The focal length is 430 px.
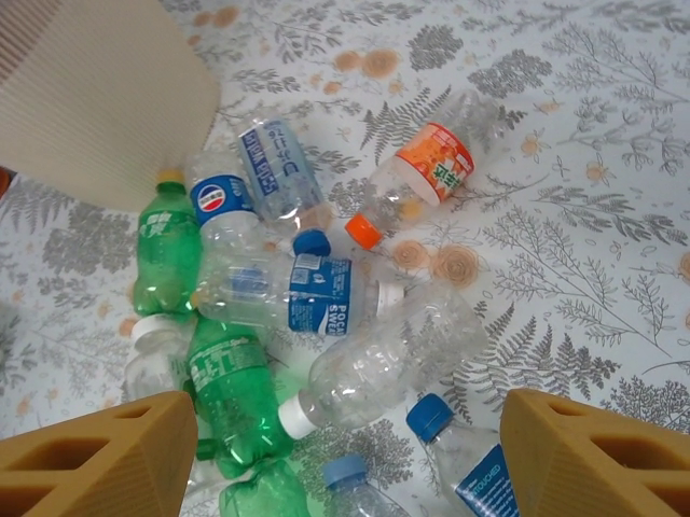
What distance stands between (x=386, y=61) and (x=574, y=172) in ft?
0.76

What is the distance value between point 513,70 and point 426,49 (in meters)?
0.10

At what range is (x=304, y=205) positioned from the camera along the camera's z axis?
37.4 centimetres

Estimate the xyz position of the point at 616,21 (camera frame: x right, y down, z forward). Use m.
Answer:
(0.252, -0.221, 0.393)

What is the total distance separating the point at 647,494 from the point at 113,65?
1.496 feet

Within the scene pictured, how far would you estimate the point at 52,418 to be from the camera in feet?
1.44

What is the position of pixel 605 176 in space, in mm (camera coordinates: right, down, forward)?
(214, -67, 348)

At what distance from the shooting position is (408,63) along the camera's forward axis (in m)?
0.45

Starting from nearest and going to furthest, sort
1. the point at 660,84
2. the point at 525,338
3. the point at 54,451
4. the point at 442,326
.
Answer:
the point at 54,451, the point at 442,326, the point at 525,338, the point at 660,84

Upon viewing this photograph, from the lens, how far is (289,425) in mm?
314

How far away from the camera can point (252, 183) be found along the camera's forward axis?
1.302 ft

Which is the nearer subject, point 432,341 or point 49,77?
point 432,341

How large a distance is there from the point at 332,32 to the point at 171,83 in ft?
0.65

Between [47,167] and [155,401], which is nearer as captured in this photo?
[155,401]

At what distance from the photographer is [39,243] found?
54.2 centimetres

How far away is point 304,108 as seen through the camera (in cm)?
47.9

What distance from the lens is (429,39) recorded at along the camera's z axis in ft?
1.50
